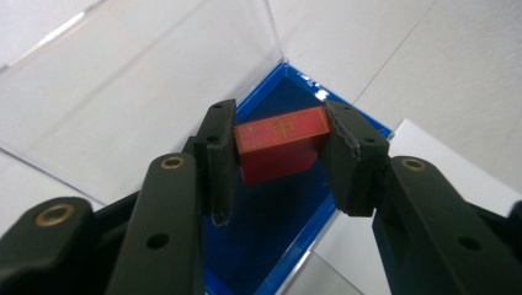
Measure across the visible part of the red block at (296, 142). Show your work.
Physical size ≈ 2.9 cm
Endpoints: (239, 155), (328, 135)
Size in the image = √((328 − 239)² + (155 − 135)²) = 91 px
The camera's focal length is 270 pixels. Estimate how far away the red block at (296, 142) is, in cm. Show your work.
Distance from the camera = focal length × physical size / size in the image = 270 × 2.9 / 91 = 8.6 cm
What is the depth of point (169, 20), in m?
0.215
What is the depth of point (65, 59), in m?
0.203
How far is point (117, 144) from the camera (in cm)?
17.5
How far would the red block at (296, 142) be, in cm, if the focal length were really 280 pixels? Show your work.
Distance from the camera = focal length × physical size / size in the image = 280 × 2.9 / 91 = 8.9 cm
